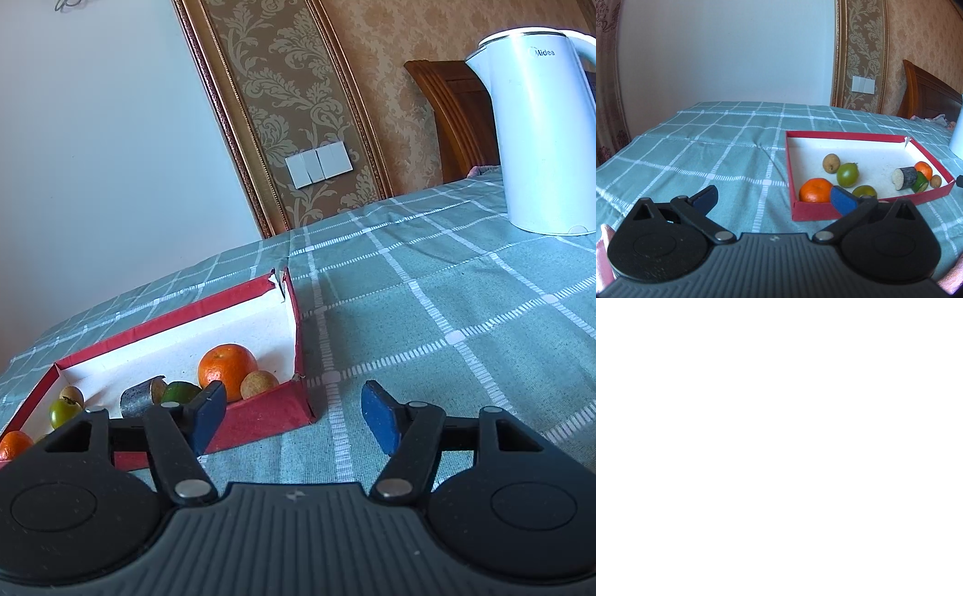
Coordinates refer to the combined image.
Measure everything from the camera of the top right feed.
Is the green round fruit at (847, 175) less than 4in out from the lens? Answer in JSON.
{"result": false}

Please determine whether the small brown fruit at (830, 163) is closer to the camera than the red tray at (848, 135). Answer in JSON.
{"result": true}

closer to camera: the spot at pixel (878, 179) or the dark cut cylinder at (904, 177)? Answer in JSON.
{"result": "dark cut cylinder at (904, 177)"}

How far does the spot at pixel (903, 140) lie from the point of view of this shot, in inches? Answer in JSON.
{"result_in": 13.4}

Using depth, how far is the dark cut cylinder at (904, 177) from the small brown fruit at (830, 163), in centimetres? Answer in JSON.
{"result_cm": 12.7}

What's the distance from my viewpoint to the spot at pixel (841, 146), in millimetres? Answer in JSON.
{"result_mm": 339}

